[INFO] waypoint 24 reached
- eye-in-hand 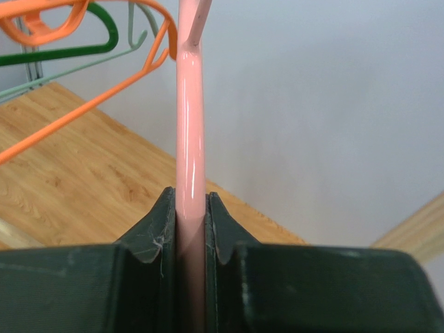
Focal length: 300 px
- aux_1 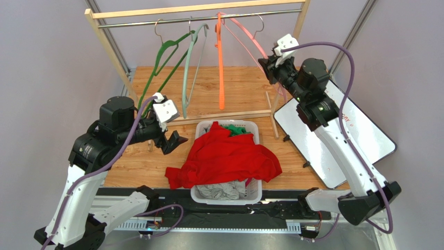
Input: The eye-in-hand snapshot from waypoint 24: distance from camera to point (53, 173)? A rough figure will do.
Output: 62cm.
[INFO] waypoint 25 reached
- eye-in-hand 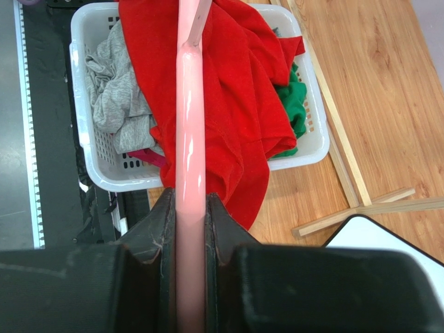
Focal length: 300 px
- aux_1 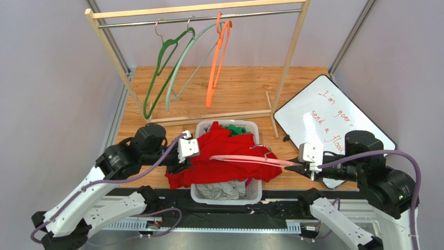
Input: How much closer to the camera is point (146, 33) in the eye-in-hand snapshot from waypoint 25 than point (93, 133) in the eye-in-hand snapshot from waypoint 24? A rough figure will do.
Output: 36cm.
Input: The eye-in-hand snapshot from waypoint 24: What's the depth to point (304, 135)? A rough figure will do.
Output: 56cm.
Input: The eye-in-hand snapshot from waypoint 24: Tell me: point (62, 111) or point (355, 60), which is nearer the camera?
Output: Point (355, 60).
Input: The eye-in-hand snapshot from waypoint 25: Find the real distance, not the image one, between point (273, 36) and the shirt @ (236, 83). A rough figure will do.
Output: 12cm.
